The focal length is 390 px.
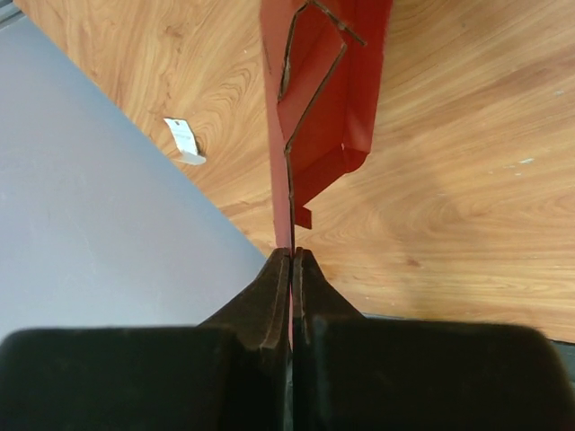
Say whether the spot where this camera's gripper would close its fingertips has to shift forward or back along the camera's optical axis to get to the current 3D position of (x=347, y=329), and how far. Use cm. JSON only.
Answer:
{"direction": "back", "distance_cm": 11.5}

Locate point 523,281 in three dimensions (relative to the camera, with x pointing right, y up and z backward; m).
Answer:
(0.211, -0.059, -0.340)

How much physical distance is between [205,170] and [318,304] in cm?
53.1

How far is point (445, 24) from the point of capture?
0.728ft

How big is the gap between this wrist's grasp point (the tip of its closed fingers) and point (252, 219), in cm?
48.0

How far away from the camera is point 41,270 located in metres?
0.605

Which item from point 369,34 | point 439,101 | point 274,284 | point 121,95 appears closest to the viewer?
point 274,284

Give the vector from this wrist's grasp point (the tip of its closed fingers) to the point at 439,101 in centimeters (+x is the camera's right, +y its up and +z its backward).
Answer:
(10.9, 9.5, -11.1)

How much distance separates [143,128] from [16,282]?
0.305 m

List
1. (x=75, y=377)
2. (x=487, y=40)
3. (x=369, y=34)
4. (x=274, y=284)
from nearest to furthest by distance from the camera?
(x=75, y=377) < (x=274, y=284) < (x=487, y=40) < (x=369, y=34)

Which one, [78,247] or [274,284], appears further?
[78,247]

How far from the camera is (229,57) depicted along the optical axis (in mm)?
365

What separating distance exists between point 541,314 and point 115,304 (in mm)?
606

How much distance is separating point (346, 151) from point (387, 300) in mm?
324

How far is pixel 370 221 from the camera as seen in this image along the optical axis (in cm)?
42.0

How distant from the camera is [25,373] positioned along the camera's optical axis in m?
0.032

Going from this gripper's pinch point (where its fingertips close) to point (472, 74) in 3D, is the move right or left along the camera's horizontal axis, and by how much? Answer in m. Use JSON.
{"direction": "right", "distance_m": 0.118}

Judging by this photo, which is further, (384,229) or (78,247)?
(78,247)

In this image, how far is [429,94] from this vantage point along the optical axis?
263 millimetres

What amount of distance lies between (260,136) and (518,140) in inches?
10.24

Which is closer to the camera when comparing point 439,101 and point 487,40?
point 487,40

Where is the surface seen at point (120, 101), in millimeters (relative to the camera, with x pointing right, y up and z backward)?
(-263, 180, -608)

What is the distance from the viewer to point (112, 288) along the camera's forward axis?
0.650m

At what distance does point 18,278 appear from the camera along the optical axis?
59.0 centimetres

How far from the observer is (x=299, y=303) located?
0.298 feet

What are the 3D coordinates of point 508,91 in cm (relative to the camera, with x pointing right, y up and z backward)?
(13.3, 7.5, -22.8)

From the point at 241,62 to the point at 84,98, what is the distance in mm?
435
